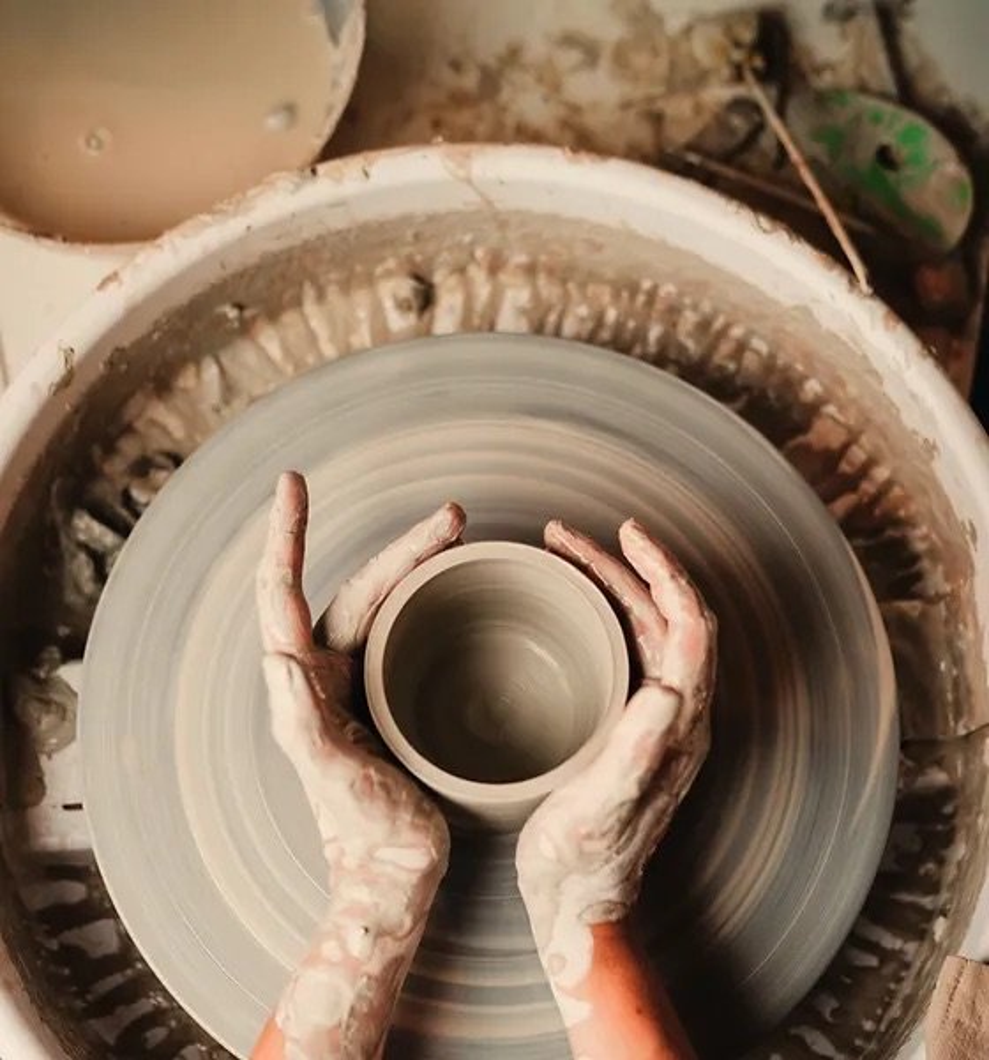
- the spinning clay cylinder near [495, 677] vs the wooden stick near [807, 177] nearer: spinning clay cylinder
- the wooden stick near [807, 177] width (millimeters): 6
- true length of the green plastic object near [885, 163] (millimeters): 105
